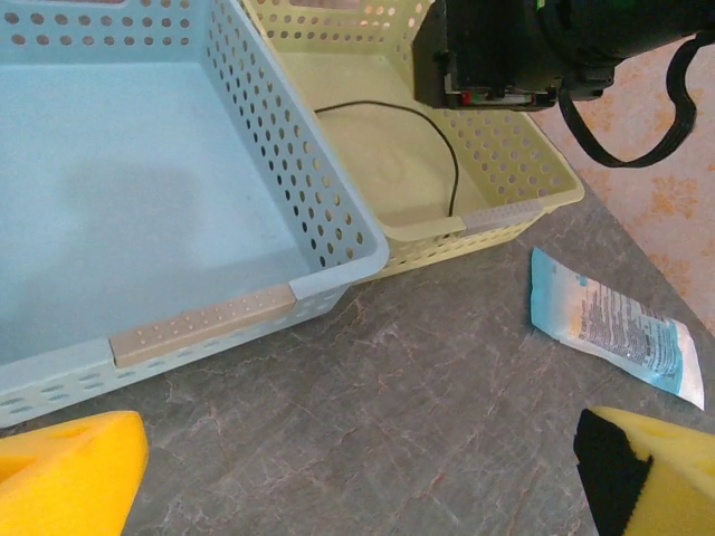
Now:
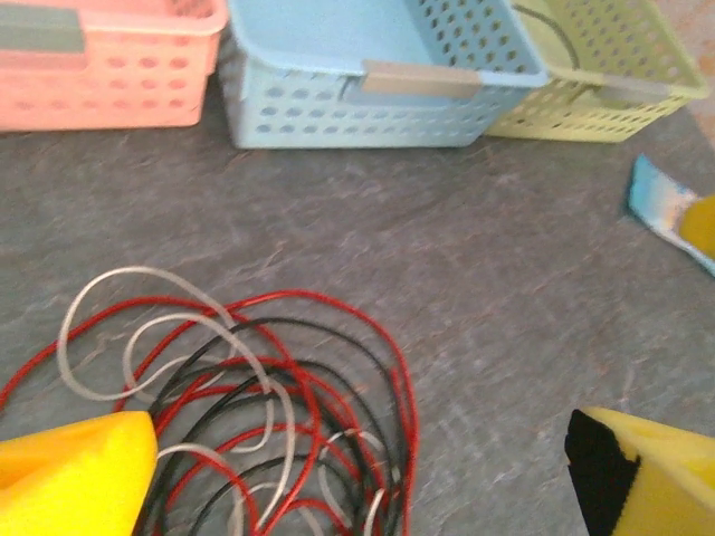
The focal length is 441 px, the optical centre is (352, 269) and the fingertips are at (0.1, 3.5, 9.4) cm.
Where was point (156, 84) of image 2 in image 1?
out of view
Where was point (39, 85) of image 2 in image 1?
out of view
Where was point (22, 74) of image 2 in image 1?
out of view
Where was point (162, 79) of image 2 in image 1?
out of view
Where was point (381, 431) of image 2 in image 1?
out of view
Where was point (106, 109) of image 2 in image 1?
out of view
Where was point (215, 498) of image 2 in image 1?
out of view
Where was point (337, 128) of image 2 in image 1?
[135, 371]
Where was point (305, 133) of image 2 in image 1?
[90, 388]
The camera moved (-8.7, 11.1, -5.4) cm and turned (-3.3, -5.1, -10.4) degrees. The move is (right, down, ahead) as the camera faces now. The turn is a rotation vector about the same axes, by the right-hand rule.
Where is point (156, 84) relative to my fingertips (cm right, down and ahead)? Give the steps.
In image 1: out of view, so can't triangulate
Estimated depth ≈ 23.2 cm
Right of the camera = (x - centre x) · depth / focal length = (156 - 352) · 23.2 / 441 = -10.3 cm
Down from the camera = (y - centre y) · depth / focal length = (84 - 269) · 23.2 / 441 = -9.7 cm
Offset = (right, down, depth) - fingertips = (-10.3, -9.7, 23.2) - (0.1, 3.5, 9.4) = (-10.4, -13.2, 13.8) cm
Is that point where the fingertips would close? no
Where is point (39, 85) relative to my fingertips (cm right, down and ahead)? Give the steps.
In image 1: out of view, so can't triangulate
Estimated depth ≈ 20.8 cm
Right of the camera ≈ -14.9 cm
Down from the camera ≈ -8.8 cm
Offset = (right, down, depth) - fingertips = (-14.9, -8.8, 20.8) - (0.1, 3.5, 9.4) = (-15.0, -12.3, 11.4) cm
Is that point where the fingertips would close? no
